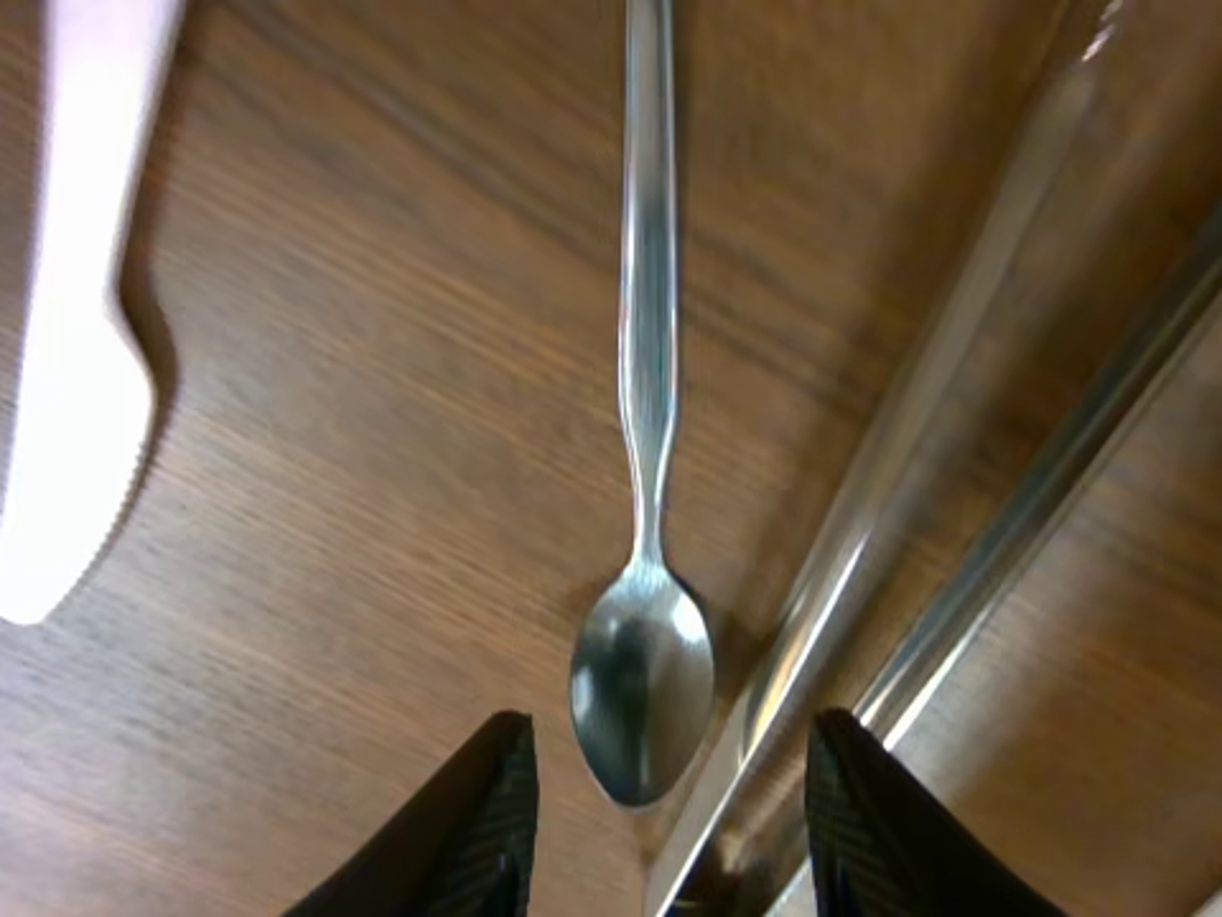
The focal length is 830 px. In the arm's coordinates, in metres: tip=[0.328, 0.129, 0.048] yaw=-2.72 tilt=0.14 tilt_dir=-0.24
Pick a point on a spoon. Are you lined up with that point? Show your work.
Spoon: at (642, 653)
Going straight down, the gripper lands at: (708, 533)
Offset right in the picture ≈ -0.012 m
Offset up in the picture ≈ -0.023 m
Picture right, in the arm's axes = (cos(yaw), sin(yaw)) = (cos(-2.72), sin(-2.72)) = (-0.912, -0.409)
Picture up, in the arm's axes = (-sin(yaw), cos(yaw)) = (0.409, -0.912)
Move = offset right × picture right + offset up × picture up = -0.012 × (-0.912, -0.409) + (-0.023) × (0.409, -0.912) = (0.002, 0.026) m
New position = tip + move = (0.328, 0.129) + (0.002, 0.026) = (0.330, 0.155) m
Length of the move = √(0.002² + 0.026²) = 0.026 m
Lined up (within 0.02 m)? 0.026 ≥ 0.02, so no
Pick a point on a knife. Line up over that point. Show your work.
Knife: at (82, 419)
Going straight down, the gripper lands at: (708, 533)
Offset right in the picture ≈ -0.115 m
Offset up in the picture ≈ 0.017 m
Picture right, in the arm's axes = (cos(yaw), sin(yaw)) = (cos(-2.72), sin(-2.72)) = (-0.912, -0.409)
Picture up, in the arm's axes = (-sin(yaw), cos(yaw)) = (0.409, -0.912)
Move = offset right × picture right + offset up × picture up = -0.115 × (-0.912, -0.409) + 0.017 × (0.409, -0.912) = (0.112, 0.032) m
New position = tip + move = (0.328, 0.129) + (0.112, 0.032) = (0.440, 0.161) m
Length of the move = √(0.112² + 0.032²) = 0.116 m
Lined up before moving (within 0.02 m)? 0.116 ≥ 0.02, so no
